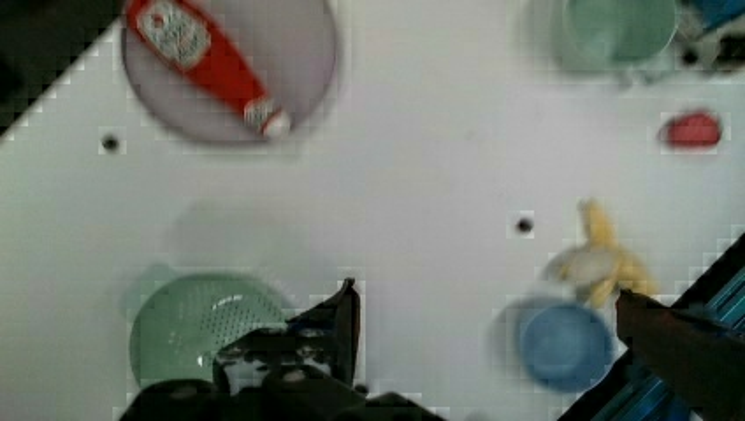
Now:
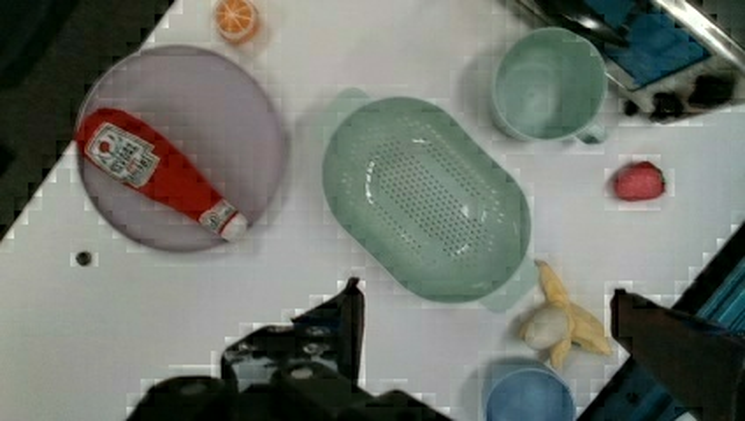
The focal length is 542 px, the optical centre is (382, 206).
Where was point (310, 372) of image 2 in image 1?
on the gripper
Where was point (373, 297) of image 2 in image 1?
hidden
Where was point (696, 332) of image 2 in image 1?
on the gripper
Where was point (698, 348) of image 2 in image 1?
on the gripper
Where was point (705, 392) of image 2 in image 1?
on the gripper
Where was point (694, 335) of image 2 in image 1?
on the gripper
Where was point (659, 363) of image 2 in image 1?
on the gripper
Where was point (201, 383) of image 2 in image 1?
on the gripper
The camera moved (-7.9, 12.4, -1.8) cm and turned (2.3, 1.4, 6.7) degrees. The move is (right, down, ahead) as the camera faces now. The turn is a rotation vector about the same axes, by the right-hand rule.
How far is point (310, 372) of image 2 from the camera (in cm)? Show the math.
In image 1: it moves with the camera, so can't triangulate
Depth by eye: about 10.1 cm
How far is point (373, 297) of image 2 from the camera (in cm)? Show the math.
In image 1: hidden, so can't triangulate
Depth by eye: about 62.2 cm
